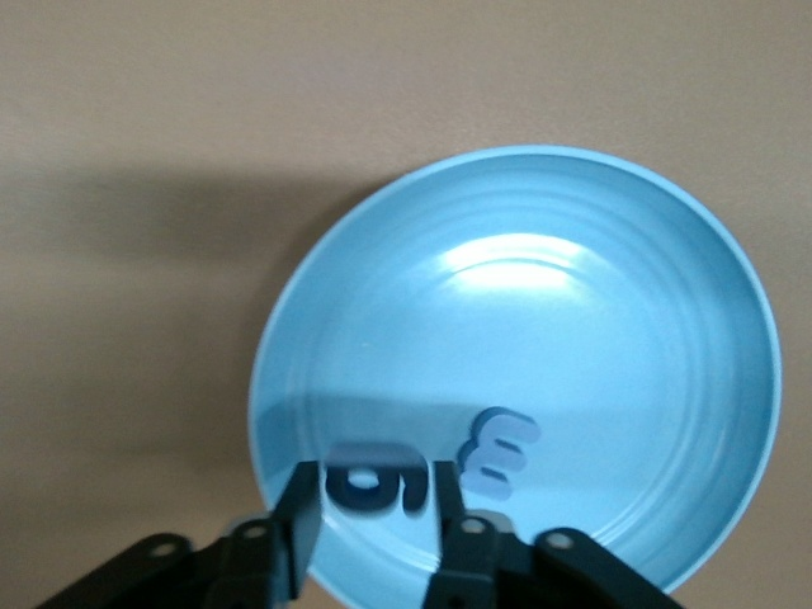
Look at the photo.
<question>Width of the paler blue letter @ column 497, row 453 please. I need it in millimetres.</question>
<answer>approximately 26 millimetres</answer>
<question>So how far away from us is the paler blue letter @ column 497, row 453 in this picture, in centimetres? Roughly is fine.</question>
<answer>approximately 20 centimetres</answer>
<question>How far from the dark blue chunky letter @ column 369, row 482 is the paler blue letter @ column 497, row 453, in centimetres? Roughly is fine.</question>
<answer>approximately 6 centimetres</answer>
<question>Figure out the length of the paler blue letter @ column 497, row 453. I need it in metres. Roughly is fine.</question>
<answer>approximately 0.04 metres</answer>
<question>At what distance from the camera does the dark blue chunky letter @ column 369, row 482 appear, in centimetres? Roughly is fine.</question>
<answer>approximately 16 centimetres</answer>
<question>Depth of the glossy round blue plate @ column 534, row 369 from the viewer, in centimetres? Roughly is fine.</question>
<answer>approximately 19 centimetres</answer>
